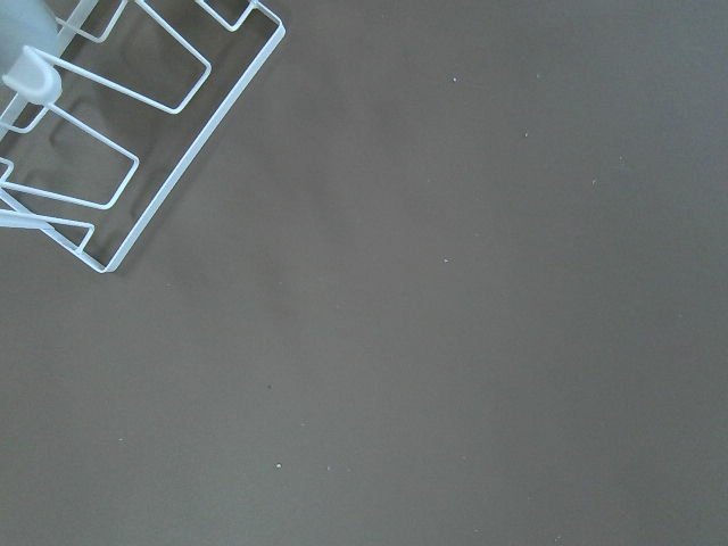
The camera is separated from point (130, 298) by four hundred seven millimetres.
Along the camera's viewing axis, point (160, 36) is three hundred ninety-three millimetres out.
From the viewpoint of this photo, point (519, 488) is four hundred four millimetres away.
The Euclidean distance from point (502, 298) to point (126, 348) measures two hundred ninety millimetres.
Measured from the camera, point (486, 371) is three hundred ninety-nine millimetres away.
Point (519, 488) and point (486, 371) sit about ninety-four millimetres from each other.
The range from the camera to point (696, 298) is three hundred ninety millimetres.
